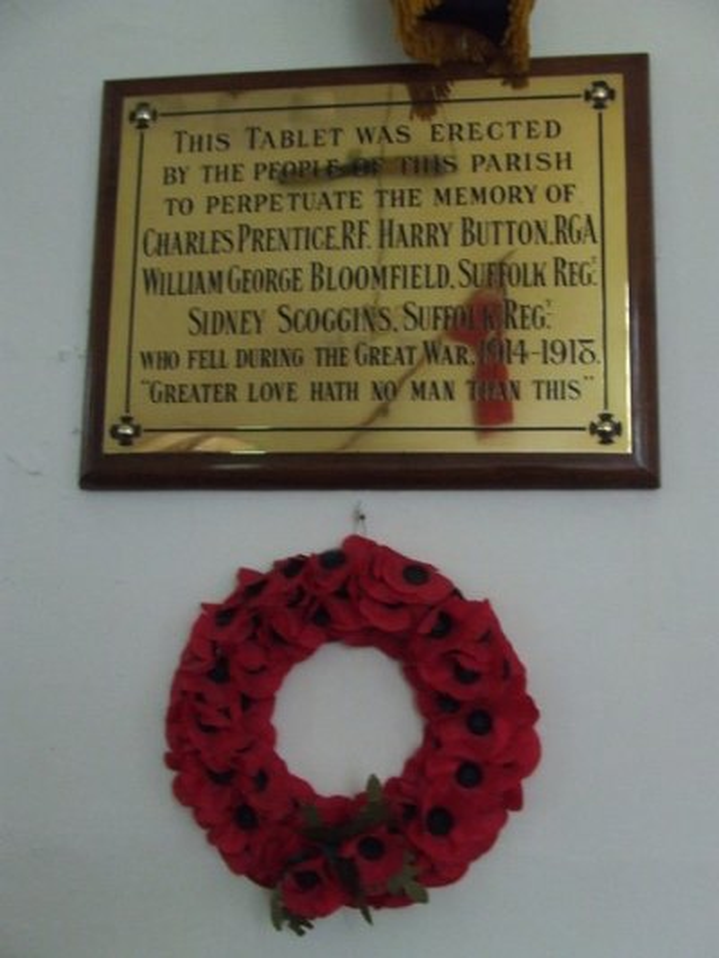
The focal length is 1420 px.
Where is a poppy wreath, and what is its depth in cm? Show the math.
Pixel: (383, 813)
Edges: (329, 913), (369, 540)
Apparent size = √((369 - 329)² + (913 - 540)²) = 375 px
Physical size ≈ 34.8 cm
Distance = focal length × physical size / apparent size = 1420 × 34.8 / 375 = 131.8 cm
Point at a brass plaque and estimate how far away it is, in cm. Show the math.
Pixel: (372, 283)
Edges: (97, 293), (647, 266)
Apparent size = √((647 - 97)² + (293 - 266)²) = 551 px
Physical size ≈ 54.5 cm
Distance = focal length × physical size / apparent size = 1420 × 54.5 / 551 = 140.5 cm
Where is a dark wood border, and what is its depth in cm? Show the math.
Pixel: (389, 464)
Edges: (92, 367), (653, 302)
Apparent size = √((653 - 92)² + (367 - 302)²) = 565 px
Physical size ≈ 54.7 cm
Distance = focal length × physical size / apparent size = 1420 × 54.7 / 565 = 137.5 cm
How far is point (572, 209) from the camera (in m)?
1.39
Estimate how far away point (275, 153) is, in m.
1.44
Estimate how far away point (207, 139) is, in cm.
145.1
